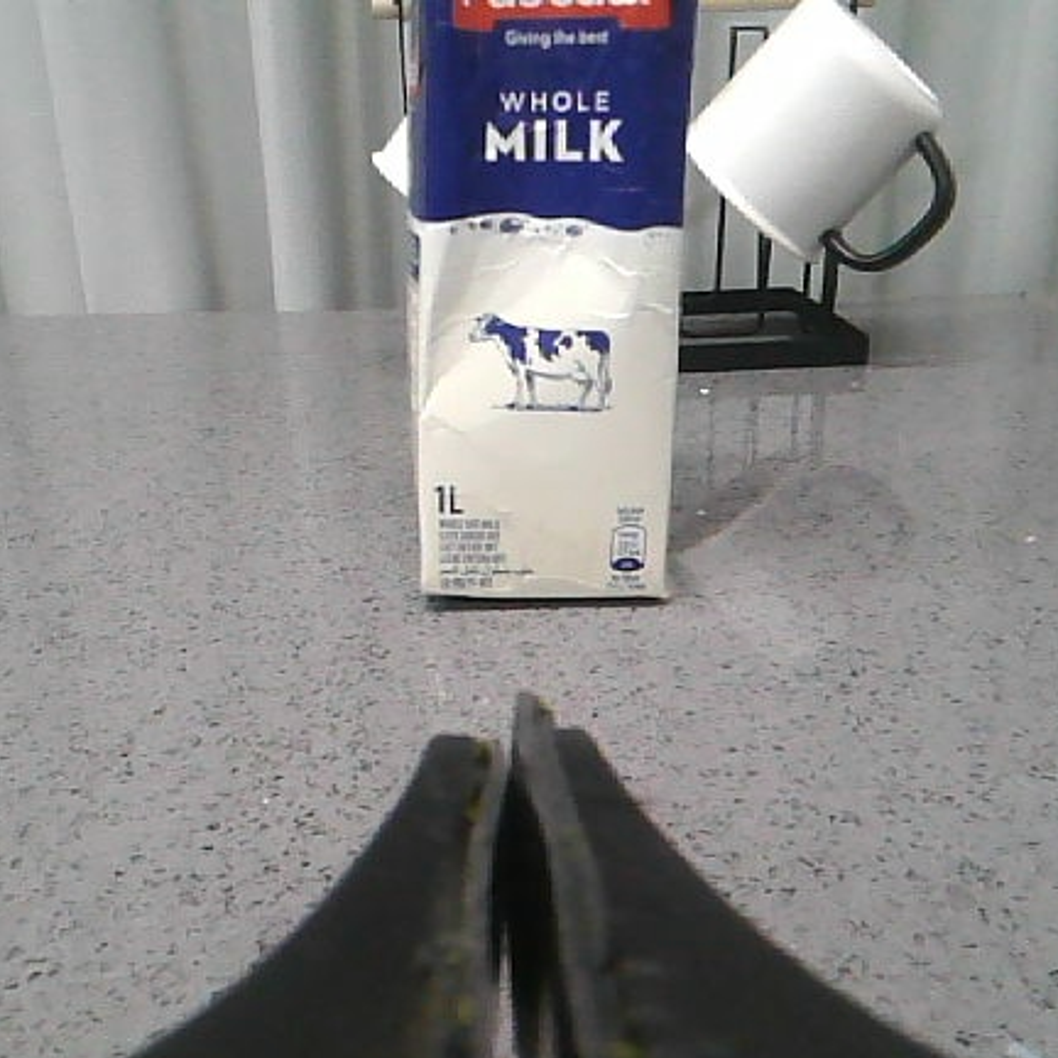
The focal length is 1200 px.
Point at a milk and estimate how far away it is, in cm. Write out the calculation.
Pixel: (552, 104)
Endpoints: (413, 290), (677, 303)
Size in the image = sqrt((677 - 413)**2 + (303 - 290)**2) = 264 px
Physical size ~ 7.0 cm
Distance = focal length * physical size / size in the image = 1200 * 7.0 / 264 = 31.8 cm
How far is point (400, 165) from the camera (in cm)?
53.6
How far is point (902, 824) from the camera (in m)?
0.26
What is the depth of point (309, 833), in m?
0.26
